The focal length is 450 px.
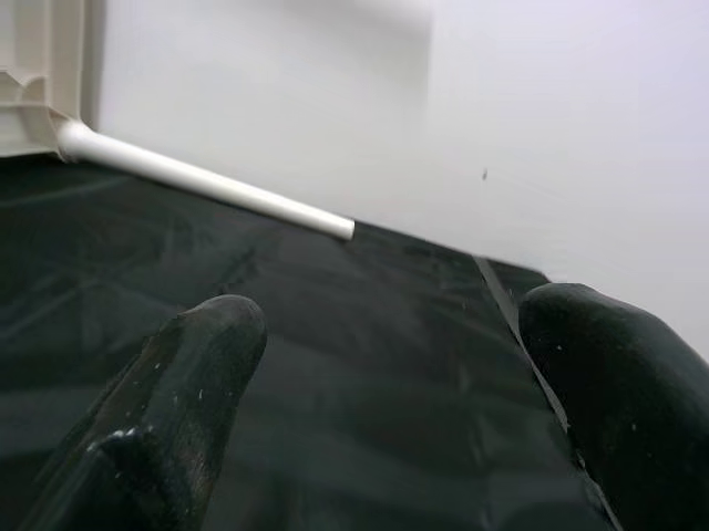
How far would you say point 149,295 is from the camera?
30.8 cm

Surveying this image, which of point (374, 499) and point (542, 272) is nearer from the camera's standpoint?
point (374, 499)

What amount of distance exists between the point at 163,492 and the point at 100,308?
0.258m

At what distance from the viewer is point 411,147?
0.586 meters

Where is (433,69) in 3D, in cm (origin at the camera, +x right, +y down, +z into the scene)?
(9.9, -23.5, 55.4)

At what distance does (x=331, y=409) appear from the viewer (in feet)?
0.832

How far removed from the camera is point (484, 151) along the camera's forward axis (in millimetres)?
577

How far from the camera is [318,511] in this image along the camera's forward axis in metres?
0.191

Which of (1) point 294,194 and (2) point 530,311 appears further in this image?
(1) point 294,194

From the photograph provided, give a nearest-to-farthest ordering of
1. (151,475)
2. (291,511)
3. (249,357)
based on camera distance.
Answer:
(151,475) < (249,357) < (291,511)

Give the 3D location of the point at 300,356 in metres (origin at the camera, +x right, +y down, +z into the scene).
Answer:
(-0.034, 0.064, 0.292)

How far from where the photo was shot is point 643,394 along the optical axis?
0.212 feet

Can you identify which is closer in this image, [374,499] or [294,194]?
[374,499]

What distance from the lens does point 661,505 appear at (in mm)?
60

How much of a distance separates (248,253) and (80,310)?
17.4 centimetres

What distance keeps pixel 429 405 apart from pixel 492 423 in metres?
0.042

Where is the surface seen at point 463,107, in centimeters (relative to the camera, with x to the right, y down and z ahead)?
(13.9, -19.1, 56.6)

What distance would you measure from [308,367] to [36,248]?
0.720 ft

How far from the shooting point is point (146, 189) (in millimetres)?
521

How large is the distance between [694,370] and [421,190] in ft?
1.824

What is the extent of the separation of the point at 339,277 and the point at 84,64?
1.429ft

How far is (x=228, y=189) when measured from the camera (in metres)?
0.558

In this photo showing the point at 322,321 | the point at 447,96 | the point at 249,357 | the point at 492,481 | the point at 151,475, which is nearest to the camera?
the point at 151,475
